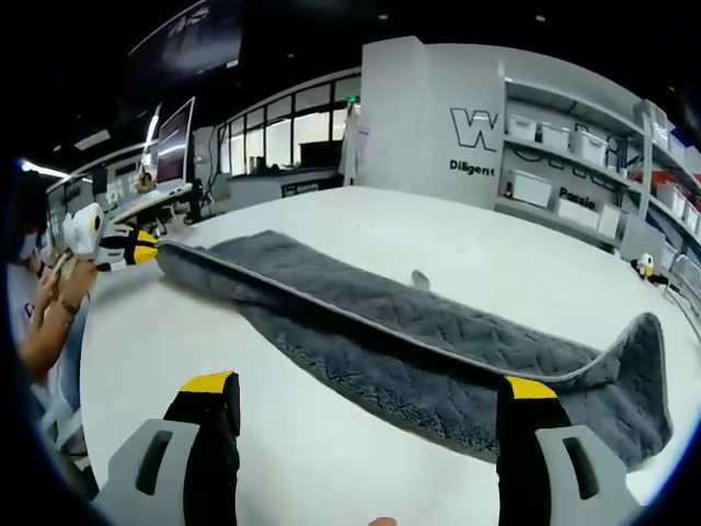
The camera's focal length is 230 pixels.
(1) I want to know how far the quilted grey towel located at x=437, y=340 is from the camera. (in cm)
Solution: Depth: 19.8 cm.
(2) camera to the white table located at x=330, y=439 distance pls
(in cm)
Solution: Roughly 12.2 cm.
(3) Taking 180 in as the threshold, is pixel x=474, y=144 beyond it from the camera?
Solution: Nope.
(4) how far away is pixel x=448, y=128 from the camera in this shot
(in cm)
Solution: Depth: 206.4 cm.
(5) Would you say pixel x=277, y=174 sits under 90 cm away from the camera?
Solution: Nope.
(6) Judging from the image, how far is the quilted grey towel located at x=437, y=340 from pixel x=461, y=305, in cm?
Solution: It comes to 7.9 cm.
